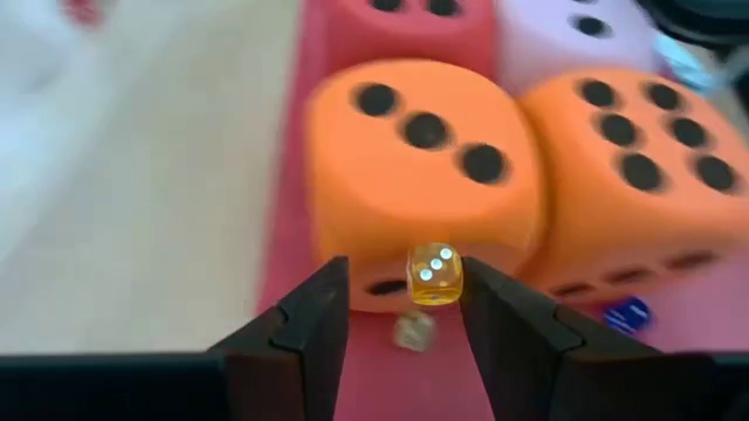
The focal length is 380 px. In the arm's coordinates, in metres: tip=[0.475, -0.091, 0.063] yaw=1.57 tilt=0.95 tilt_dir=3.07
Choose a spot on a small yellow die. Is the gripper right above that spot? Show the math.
Small yellow die: at (433, 275)
Where the gripper would land: (408, 274)
Offset right in the picture ≈ 0.006 m
Offset up in the picture ≈ -0.003 m
Picture right, in the arm's axes = (cos(yaw), sin(yaw)) = (cos(1.57), sin(1.57)) = (0.001, 1.000)
Picture up, in the arm's axes = (-sin(yaw), cos(yaw)) = (-1.000, 0.001)
Move = offset right × picture right + offset up × picture up = 0.006 × (0.001, 1.000) + (-0.003) × (-1.000, 0.001) = (0.003, 0.006) m
New position = tip + move = (0.475, -0.091) + (0.003, 0.006) = (0.478, -0.085) m
Distance to move = √(0.003² + 0.006²) = 0.007 m
Lined up (within 0.02 m)? 0.007 < 0.02, so yes
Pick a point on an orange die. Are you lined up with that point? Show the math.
Orange die: at (410, 176)
Where the gripper would land: (408, 274)
Offset right in the picture ≈ 0.001 m
Offset up in the picture ≈ 0.029 m
Picture right, in the arm's axes = (cos(yaw), sin(yaw)) = (cos(1.57), sin(1.57)) = (0.001, 1.000)
Picture up, in the arm's axes = (-sin(yaw), cos(yaw)) = (-1.000, 0.001)
Move = offset right × picture right + offset up × picture up = 0.001 × (0.001, 1.000) + 0.029 × (-1.000, 0.001) = (-0.029, 0.001) m
New position = tip + move = (0.475, -0.091) + (-0.029, 0.001) = (0.446, -0.090) m
Distance to move = √((-0.029)² + 0.001²) = 0.029 m
Lined up (within 0.02 m)? 0.029 ≥ 0.02, so no
